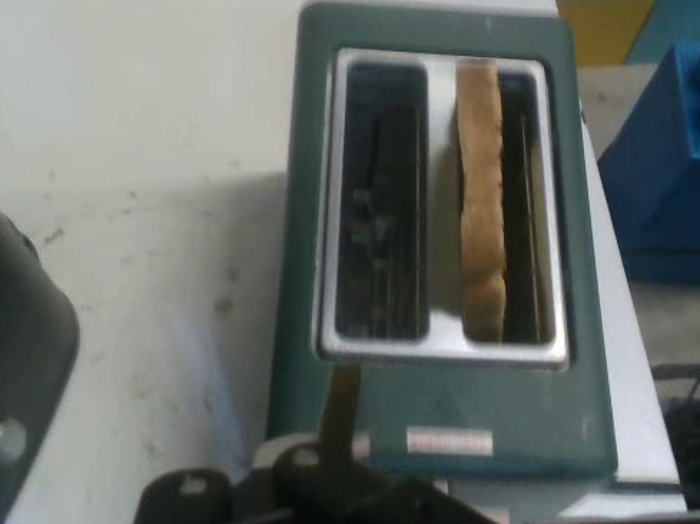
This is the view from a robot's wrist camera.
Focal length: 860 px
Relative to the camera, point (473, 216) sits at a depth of 294mm.
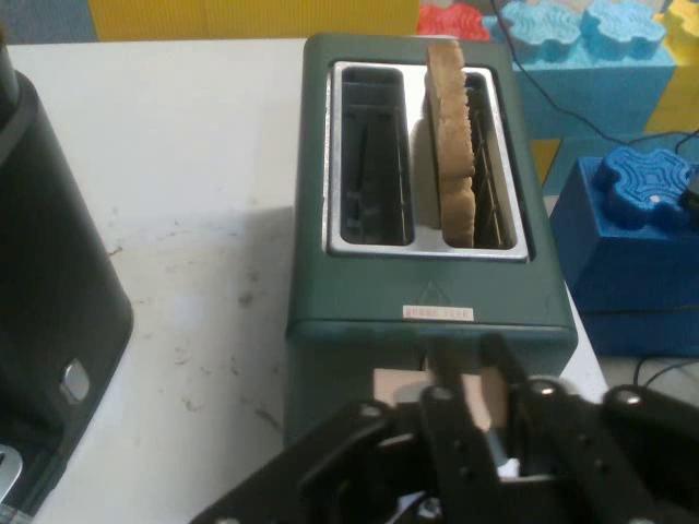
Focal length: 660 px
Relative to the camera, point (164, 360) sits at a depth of 436mm.
